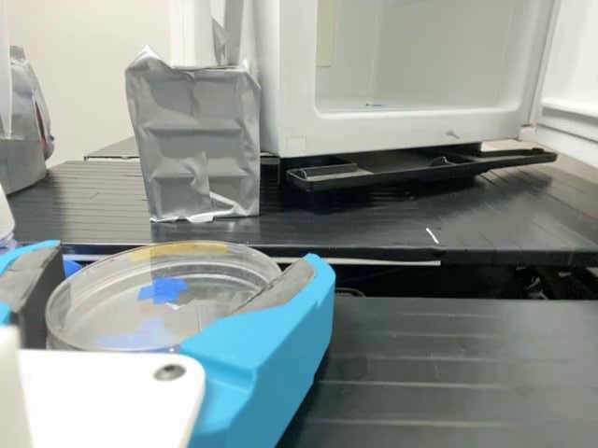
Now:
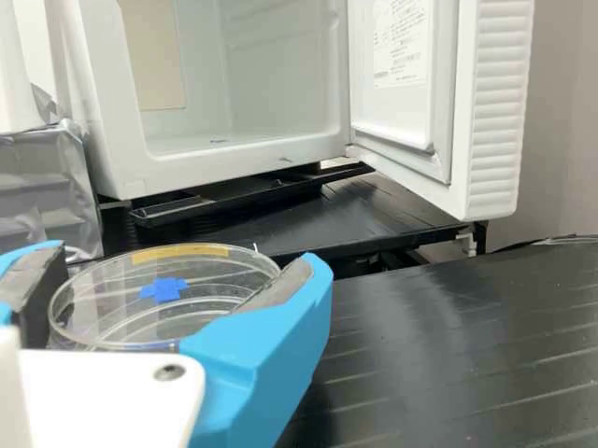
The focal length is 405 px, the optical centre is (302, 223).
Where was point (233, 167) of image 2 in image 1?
[395, 136]
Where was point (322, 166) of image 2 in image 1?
[483, 148]
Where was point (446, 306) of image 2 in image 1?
out of view
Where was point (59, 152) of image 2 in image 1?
[236, 96]
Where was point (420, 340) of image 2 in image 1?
out of view
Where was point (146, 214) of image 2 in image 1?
[306, 175]
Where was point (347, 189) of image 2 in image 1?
[519, 178]
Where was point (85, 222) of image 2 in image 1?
[247, 176]
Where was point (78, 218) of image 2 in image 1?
[242, 171]
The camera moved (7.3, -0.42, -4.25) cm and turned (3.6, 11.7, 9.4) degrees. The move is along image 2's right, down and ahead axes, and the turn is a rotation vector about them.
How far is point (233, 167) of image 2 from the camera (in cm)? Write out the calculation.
Match in image 1: (395, 136)
Lens distortion: small
Without the rotation = (395, 136) rotated by (-3.6, -11.7, -9.4) degrees = (298, 157)
Parallax in x = 298 - 233 = 65 px
Pixels from centre = 298 - 302 = -4 px
Depth = (focal length × move right - pixels from centre × move ahead) / parallax = (405 × 7.3 - (-4) × (-4.25)) / 65 = (2956.5 - 17) / 65 = 2939.5 / 65 = 45.2 cm
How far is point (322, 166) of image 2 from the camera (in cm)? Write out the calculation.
Match in image 1: (483, 148)
Lens distortion: small
Without the rotation = (483, 148) rotated by (-3.6, -11.7, -9.4) degrees = (379, 158)
Parallax in x = 379 - 322 = 57 px
Pixels from centre = 379 - 302 = 77 px
Depth = (focal length × move right - pixels from centre × move ahead) / parallax = (405 × 7.3 - 77 × (-4.25)) / 57 = (2956.5 - (-327.25)) / 57 = 3283.75 / 57 = 57.6 cm
